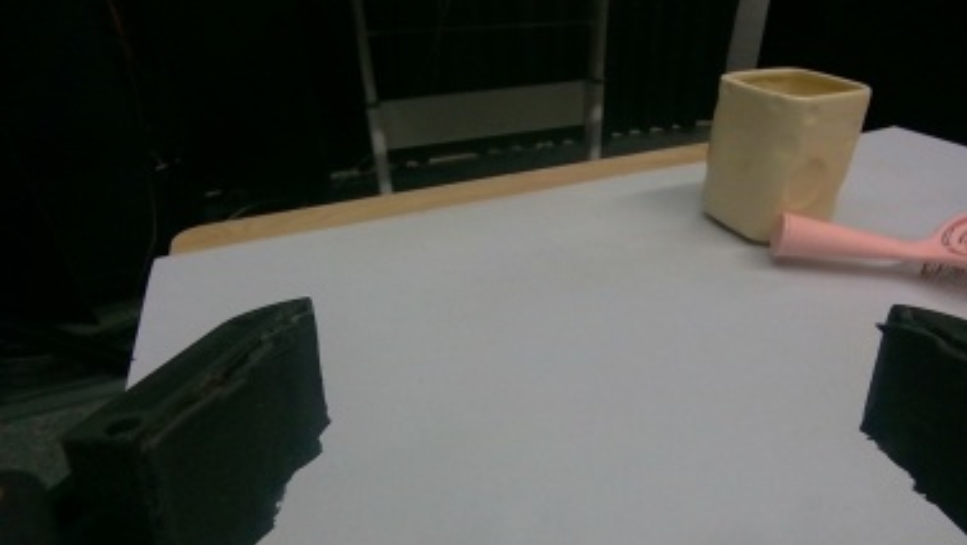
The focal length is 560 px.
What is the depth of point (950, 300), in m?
0.364
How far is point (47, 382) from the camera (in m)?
1.284
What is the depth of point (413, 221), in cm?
45.9
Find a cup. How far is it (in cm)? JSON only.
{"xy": [789, 116], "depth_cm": 36.6}
